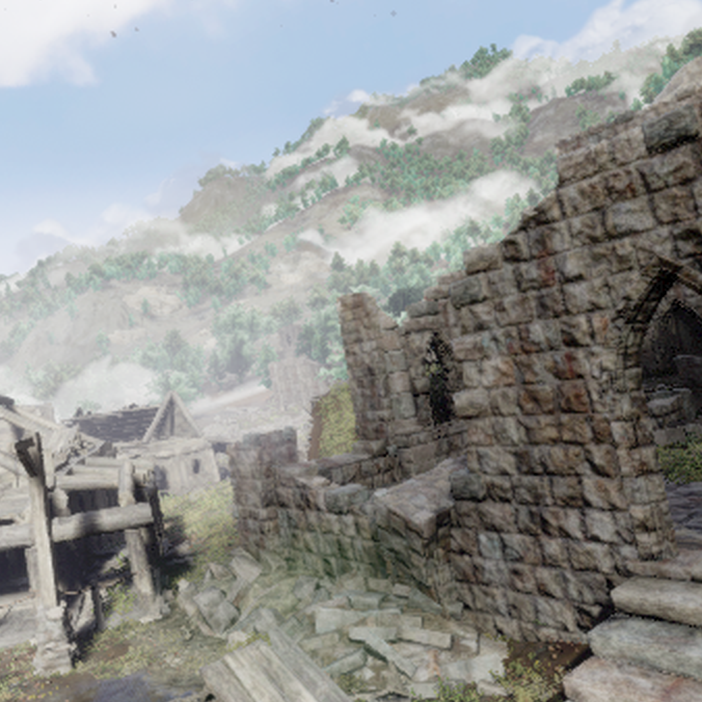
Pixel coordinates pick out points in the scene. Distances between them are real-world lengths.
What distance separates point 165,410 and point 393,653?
35.1 metres

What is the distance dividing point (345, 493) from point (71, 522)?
6735 mm

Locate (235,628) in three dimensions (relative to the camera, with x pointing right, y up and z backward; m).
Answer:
(-2.45, -5.70, -13.75)

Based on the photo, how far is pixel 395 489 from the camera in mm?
13193

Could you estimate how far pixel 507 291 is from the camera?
1121cm

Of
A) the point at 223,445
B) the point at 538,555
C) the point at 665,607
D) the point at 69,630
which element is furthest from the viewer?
the point at 223,445

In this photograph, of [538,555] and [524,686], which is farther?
[538,555]

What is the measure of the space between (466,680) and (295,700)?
9.24 feet

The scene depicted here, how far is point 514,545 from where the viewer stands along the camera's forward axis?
11.6m

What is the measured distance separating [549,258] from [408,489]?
201 inches

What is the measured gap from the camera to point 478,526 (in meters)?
12.1

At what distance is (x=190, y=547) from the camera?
20.9m

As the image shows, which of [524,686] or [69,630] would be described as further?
[69,630]

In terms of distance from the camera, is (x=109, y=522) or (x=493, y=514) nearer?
(x=493, y=514)

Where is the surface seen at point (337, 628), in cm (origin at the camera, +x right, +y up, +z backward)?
(-34, -502, -1246)

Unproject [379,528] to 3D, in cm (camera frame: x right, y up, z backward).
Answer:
(43, -337, -1314)

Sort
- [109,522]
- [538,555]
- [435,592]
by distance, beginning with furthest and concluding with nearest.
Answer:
[109,522] → [435,592] → [538,555]

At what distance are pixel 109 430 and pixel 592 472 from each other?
132 ft

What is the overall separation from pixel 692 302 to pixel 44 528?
84.1 feet

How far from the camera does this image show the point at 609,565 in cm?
1059

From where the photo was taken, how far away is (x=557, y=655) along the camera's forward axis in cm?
1101

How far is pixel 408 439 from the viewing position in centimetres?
1903

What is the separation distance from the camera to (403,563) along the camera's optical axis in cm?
1276
